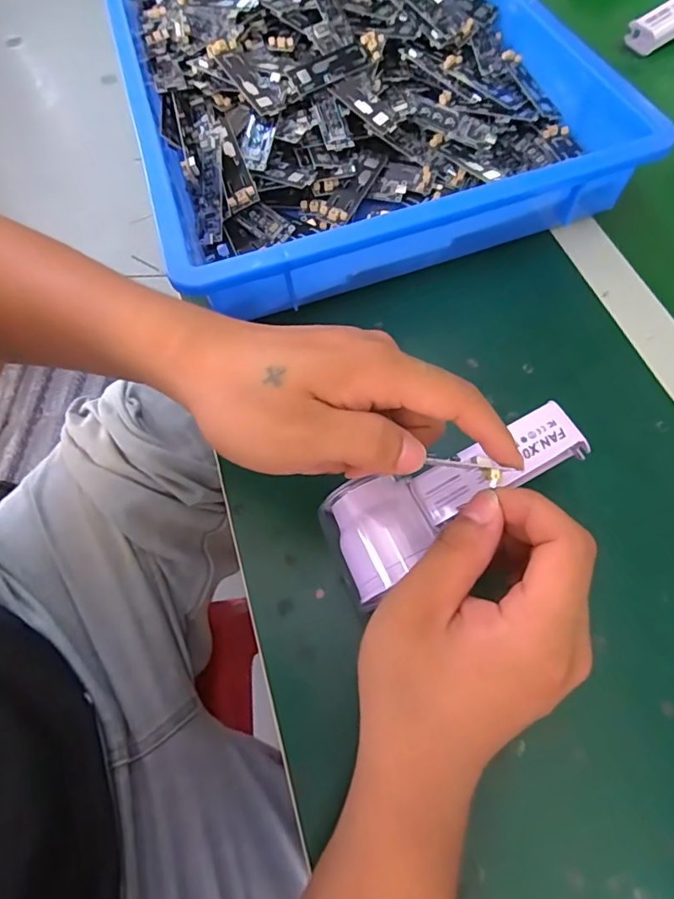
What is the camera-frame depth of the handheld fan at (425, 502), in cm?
28.7
